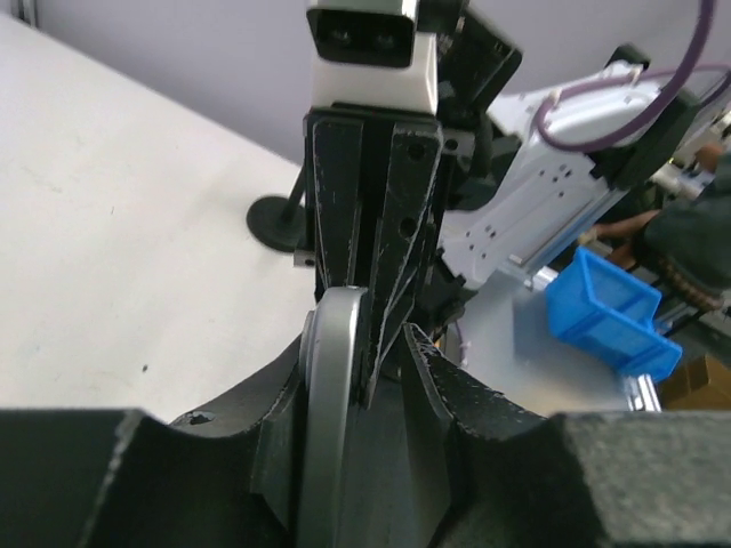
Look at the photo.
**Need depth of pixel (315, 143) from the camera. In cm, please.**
19.3 centimetres

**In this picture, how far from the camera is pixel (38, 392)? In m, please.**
0.415 metres

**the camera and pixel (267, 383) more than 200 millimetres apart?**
No

